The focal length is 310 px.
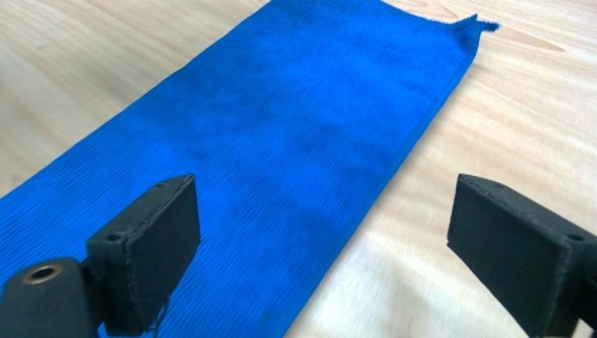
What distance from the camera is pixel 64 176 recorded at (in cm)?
16.5

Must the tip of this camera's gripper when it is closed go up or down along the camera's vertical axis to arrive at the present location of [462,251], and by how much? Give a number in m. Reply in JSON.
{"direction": "down", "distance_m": 0.018}

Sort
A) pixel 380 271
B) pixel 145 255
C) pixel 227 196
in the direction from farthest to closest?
1. pixel 227 196
2. pixel 380 271
3. pixel 145 255

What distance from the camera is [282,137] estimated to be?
177 mm

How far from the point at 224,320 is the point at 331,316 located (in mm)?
45

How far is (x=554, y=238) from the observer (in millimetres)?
61

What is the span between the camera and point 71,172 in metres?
0.166

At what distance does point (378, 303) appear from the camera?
0.128 meters

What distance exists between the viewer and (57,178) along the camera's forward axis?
0.164 meters

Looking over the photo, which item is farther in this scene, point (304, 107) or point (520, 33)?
point (520, 33)

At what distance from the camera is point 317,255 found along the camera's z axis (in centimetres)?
13.9

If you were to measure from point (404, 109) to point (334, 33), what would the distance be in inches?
3.22

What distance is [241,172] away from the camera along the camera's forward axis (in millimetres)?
166

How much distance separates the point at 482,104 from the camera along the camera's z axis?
181 millimetres

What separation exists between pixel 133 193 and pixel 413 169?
149 millimetres

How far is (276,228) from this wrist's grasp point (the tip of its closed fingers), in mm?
46

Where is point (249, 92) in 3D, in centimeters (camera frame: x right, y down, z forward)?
(-3.1, -5.0, 19.9)

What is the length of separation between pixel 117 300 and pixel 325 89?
0.162 meters

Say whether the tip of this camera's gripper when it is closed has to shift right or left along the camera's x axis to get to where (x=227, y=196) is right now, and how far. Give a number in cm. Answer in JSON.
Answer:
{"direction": "left", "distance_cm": 4.5}

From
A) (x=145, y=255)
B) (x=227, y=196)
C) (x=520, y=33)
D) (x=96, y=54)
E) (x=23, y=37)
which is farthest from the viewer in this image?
(x=23, y=37)

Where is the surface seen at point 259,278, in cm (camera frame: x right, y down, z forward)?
(-1.7, 4.9, 13.6)

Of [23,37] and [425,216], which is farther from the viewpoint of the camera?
[23,37]

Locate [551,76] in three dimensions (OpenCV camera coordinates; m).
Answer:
(0.158, -0.057, 0.190)

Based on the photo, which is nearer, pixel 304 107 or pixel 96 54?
pixel 304 107

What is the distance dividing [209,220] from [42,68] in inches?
7.94

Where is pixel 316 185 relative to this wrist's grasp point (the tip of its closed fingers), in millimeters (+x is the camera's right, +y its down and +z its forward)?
(1, 2, 46)

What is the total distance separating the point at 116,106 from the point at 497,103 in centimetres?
24.3
